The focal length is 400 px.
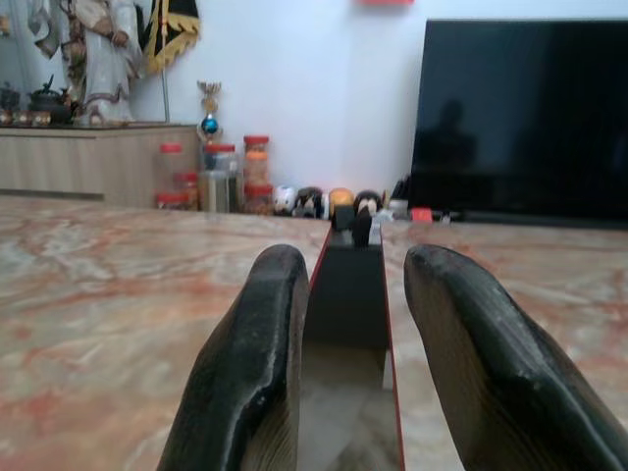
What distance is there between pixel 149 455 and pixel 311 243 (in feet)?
1.533

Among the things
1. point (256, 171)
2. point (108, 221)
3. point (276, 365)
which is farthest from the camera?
point (256, 171)

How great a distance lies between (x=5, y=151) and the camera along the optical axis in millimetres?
1070

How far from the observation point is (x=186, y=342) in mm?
370

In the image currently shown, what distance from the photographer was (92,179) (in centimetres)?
104.3

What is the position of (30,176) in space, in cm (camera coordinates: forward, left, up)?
(108.0, 77.6, 15.5)

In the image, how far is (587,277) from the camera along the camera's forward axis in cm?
52.3

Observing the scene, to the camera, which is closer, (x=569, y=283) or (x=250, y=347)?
(x=250, y=347)

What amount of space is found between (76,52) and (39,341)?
140.0 cm

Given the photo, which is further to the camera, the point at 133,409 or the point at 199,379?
the point at 133,409

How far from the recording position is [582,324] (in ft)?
1.328

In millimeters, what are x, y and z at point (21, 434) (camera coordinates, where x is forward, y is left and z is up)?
(264, 195, -134)

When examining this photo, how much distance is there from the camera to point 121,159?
3.655 feet

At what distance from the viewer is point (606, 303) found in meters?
0.447

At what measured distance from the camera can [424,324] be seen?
94mm

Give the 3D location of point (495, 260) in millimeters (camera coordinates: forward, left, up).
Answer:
(602, -277, -43)

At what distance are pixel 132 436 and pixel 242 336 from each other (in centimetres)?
25.5

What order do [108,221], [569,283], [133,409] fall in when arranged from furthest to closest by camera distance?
[108,221], [569,283], [133,409]

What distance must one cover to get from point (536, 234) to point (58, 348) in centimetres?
82.6

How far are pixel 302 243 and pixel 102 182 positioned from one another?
0.668m

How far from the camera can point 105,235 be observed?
0.727 meters

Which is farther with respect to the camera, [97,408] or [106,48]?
[106,48]

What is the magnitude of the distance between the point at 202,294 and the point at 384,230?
426 millimetres
